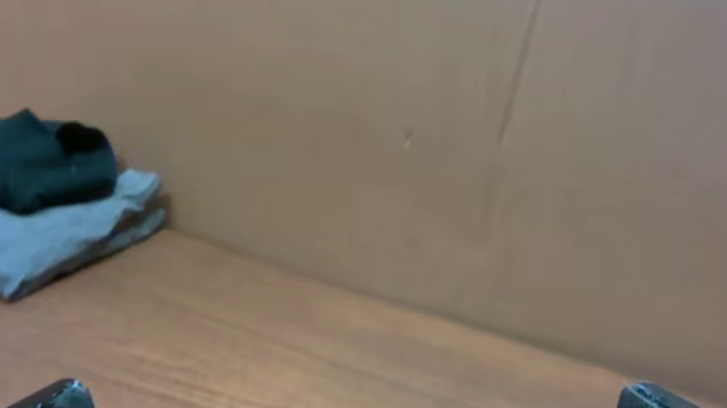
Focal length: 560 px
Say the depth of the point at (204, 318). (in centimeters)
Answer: 58.8
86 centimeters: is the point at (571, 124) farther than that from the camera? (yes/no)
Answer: No.
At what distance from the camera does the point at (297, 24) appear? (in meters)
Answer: 0.636
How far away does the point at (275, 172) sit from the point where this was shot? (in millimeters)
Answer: 707
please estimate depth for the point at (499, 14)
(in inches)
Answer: 21.8
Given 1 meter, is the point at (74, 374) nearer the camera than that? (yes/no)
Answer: Yes.
